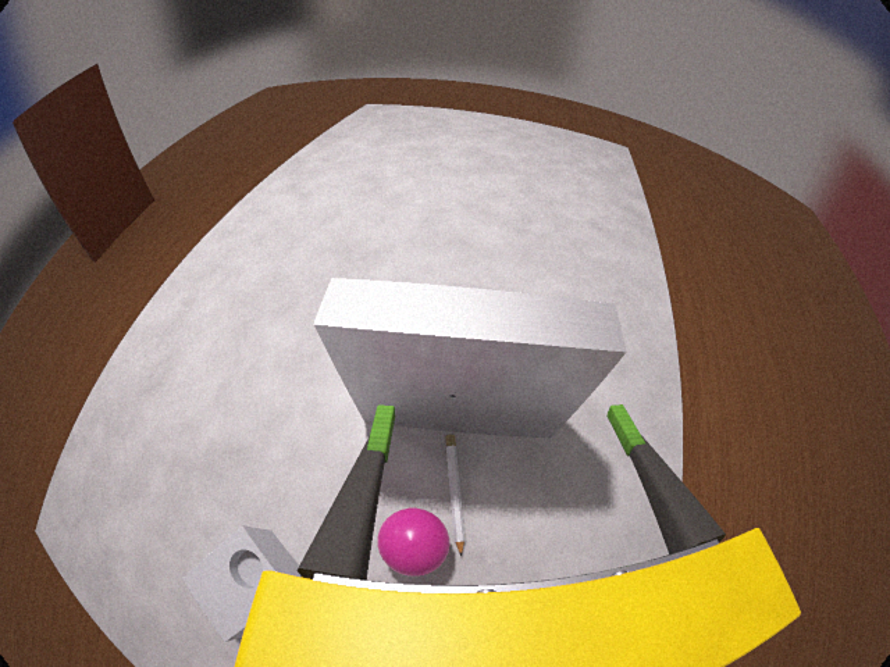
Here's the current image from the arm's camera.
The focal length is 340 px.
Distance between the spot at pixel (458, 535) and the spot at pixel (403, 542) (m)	0.074
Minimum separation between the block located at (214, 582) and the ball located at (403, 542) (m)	0.085
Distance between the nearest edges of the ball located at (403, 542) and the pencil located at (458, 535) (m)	0.014
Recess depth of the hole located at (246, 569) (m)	0.015
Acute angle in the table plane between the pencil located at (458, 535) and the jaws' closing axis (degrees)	85
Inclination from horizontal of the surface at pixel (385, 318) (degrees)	0
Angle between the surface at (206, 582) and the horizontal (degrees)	0
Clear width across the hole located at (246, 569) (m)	0.038
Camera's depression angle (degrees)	55
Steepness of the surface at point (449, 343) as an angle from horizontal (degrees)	89
